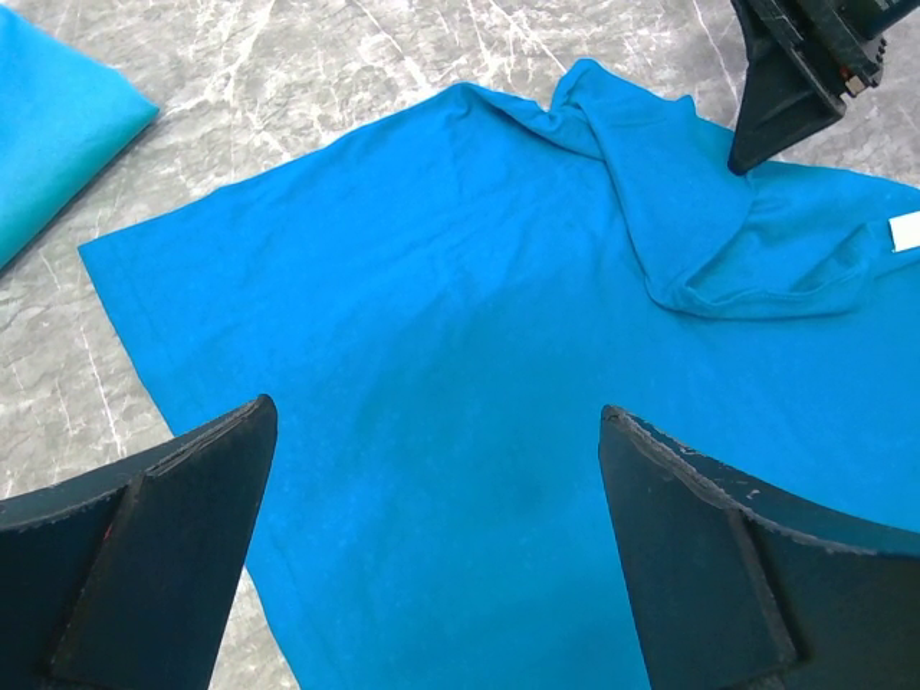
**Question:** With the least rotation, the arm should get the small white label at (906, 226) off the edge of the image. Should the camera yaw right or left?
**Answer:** Left.

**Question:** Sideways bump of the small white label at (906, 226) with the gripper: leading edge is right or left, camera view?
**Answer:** Right.

